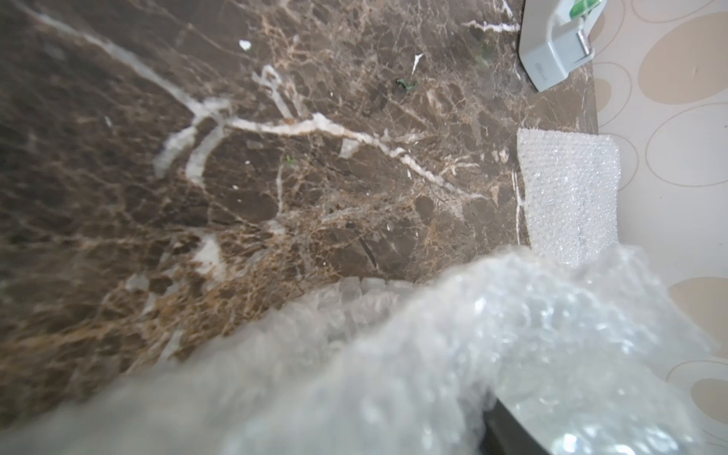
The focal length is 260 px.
Does aligning the hand with the bubble wrap @ <570, 163> involve moving right? -> yep
Along the gripper's axis, how far is the bubble wrap @ <570, 163> ahead of the jaws? (Unit: inches) A rough figure will do. -> In the gripper's forward direction, the gap from the tips to the bubble wrap @ <570, 163> measures 9 in.
